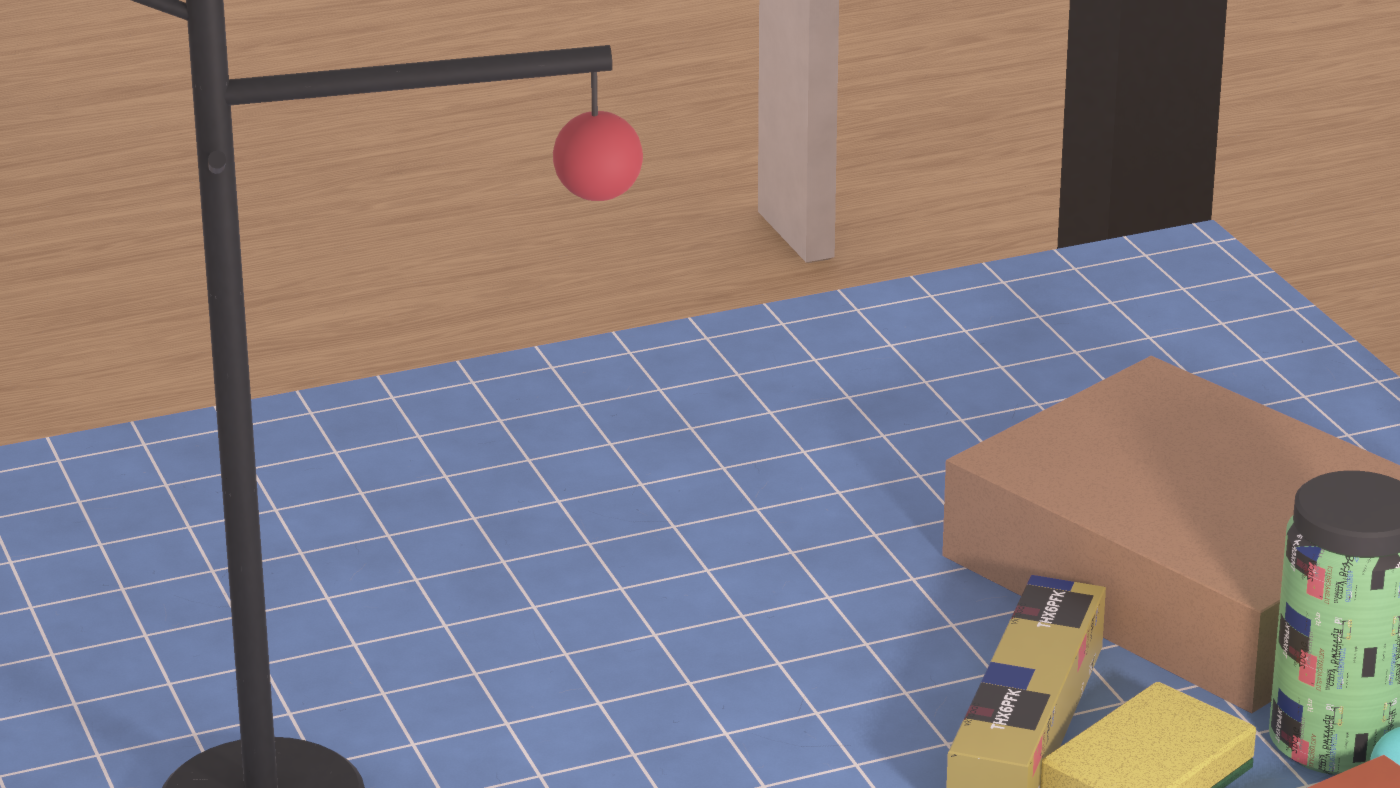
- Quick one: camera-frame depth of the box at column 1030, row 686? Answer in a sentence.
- The depth is 1.9m.
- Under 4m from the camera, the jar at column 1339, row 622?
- yes
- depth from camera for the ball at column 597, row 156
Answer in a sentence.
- It's about 1.7m away.
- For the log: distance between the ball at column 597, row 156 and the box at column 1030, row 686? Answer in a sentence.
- The distance is about 0.4m.
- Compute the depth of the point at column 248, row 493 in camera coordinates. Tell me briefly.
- Somewhere near 1.8m.
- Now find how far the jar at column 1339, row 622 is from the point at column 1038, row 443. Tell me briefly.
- Approximately 0.3m.
